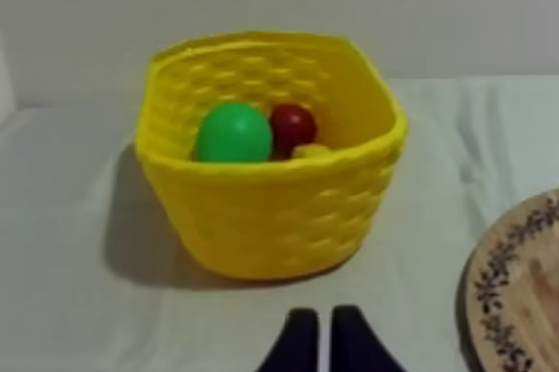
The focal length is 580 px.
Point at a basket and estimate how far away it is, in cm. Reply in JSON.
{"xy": [271, 208], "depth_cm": 38.8}
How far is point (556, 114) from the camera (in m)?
0.640
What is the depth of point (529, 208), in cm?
48.7
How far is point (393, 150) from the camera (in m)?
0.400
